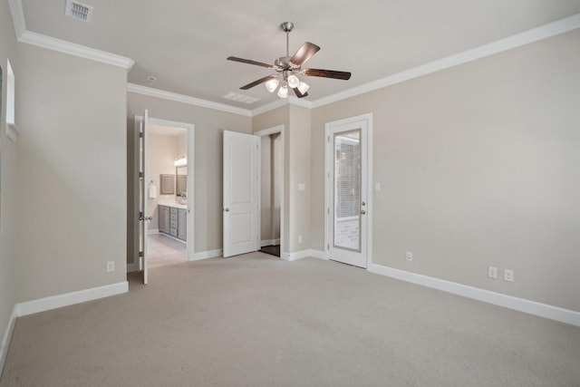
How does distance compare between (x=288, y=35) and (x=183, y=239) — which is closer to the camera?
(x=288, y=35)

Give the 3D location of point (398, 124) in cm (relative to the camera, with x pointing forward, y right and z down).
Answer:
(405, 153, -97)

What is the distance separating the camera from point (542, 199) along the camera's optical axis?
288cm

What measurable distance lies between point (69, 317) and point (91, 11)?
9.48ft

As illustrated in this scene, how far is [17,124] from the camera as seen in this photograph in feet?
9.24

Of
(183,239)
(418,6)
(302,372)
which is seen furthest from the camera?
(183,239)

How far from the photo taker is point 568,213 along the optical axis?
2732 mm

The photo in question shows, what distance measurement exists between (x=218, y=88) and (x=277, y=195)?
2730mm

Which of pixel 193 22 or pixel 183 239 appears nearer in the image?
pixel 193 22

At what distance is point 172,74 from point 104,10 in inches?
54.7

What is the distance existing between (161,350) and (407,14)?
3.54 meters

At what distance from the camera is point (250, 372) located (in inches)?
79.7

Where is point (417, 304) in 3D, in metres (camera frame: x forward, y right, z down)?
(3.17, 1.40, 1.23)

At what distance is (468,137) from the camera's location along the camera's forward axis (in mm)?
3357

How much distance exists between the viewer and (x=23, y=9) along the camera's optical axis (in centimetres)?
250

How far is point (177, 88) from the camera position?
14.6 feet

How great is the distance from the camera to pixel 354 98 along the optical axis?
455cm

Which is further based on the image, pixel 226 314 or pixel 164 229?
pixel 164 229

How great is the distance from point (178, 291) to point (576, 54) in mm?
4845

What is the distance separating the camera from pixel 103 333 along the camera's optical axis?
99.8 inches

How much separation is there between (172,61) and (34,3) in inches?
51.2

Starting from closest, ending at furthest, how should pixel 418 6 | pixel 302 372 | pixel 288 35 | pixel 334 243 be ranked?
pixel 302 372
pixel 418 6
pixel 288 35
pixel 334 243

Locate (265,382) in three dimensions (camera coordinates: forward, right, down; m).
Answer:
(1.92, -0.16, 1.26)
